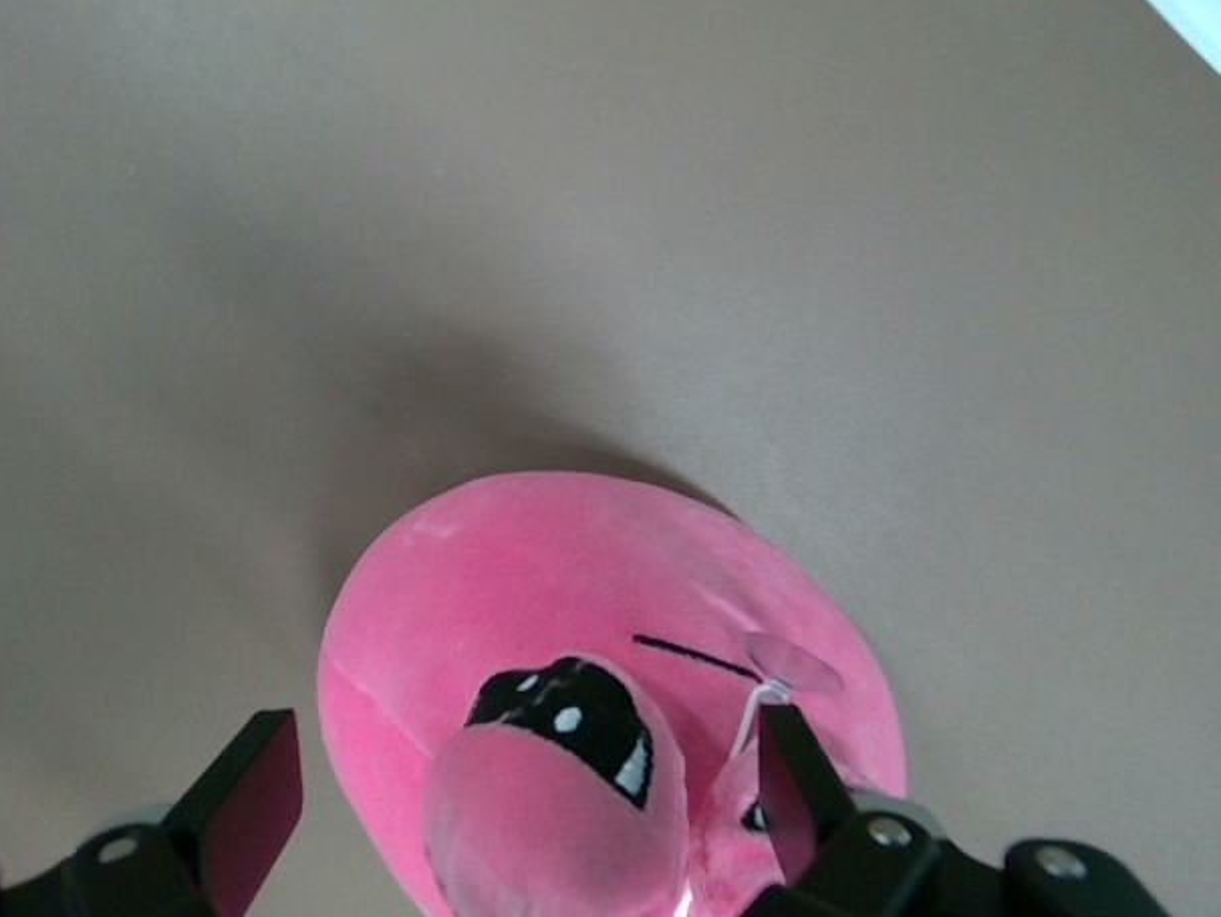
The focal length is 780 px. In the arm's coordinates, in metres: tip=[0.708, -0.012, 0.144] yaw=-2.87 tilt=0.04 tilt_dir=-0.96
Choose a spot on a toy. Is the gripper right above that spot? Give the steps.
Toy: at (557, 645)
Where the gripper would land: (530, 717)
Error right in the picture ≈ 0.004 m
Error up in the picture ≈ 0.001 m
Picture right, in the arm's axes = (cos(yaw), sin(yaw)) = (cos(-2.87), sin(-2.87)) = (-0.963, -0.268)
Picture up, in the arm's axes = (-sin(yaw), cos(yaw)) = (0.268, -0.963)
Move = error right * picture right + error up * picture up = 0.004 * (-0.963, -0.268) + 0.001 * (0.268, -0.963) = (-0.004, -0.002) m
New position = tip + move = (0.708, -0.012) + (-0.004, -0.002) = (0.704, -0.014) m
Distance to move = sqrt((-0.004)^2 + (-0.002)^2) = 0.004 m
Lined up (within 0.02 m)? 0.004 < 0.02, so yes
